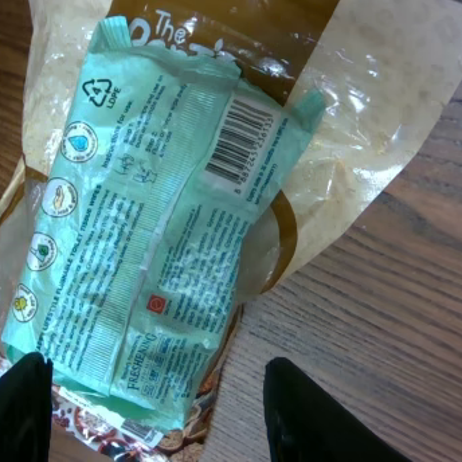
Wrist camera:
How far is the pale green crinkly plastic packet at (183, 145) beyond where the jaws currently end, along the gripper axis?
5.9 cm
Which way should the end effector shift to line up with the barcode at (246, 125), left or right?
Right
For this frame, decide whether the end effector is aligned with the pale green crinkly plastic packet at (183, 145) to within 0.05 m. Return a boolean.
True
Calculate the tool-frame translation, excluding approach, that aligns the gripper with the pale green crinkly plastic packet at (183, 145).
Right: 0.4 cm, up: 3.6 cm
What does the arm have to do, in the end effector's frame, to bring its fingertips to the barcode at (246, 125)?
Right: 2.3 cm, up: 4.2 cm, forward: 6.0 cm
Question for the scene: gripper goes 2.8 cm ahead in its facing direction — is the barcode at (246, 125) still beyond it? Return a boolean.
True
